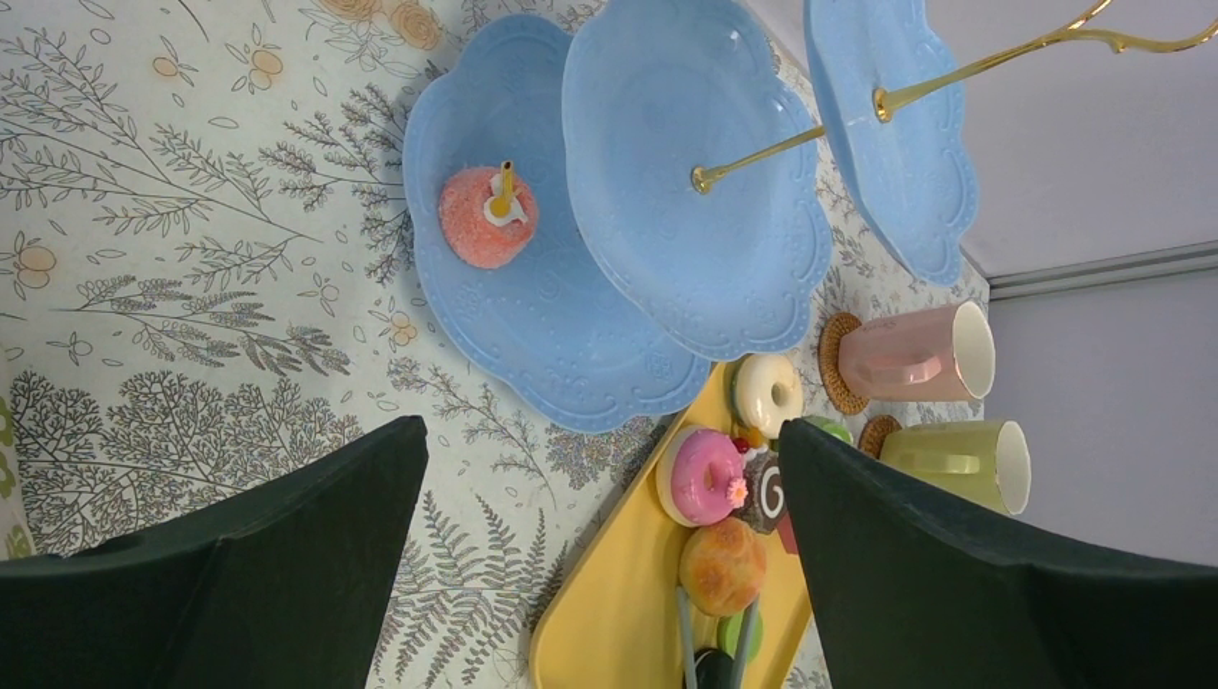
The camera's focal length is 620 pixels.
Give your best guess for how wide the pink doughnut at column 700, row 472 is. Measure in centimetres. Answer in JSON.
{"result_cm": 5.9}

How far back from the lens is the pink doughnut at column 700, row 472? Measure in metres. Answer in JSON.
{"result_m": 0.406}

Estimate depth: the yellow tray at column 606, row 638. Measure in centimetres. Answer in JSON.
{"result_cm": 38.4}

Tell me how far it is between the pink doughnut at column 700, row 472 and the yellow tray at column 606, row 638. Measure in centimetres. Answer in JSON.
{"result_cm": 11.9}

